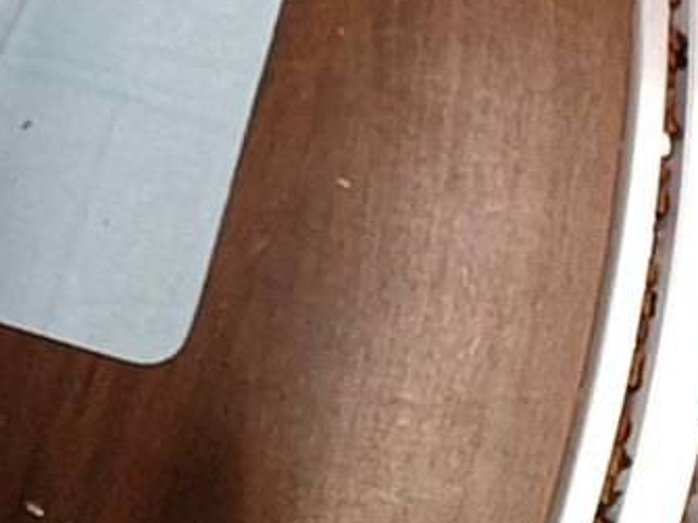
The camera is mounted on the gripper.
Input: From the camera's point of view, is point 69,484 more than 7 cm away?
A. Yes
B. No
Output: A
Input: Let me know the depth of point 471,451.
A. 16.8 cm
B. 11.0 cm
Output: A
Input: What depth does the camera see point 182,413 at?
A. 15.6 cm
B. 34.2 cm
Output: A
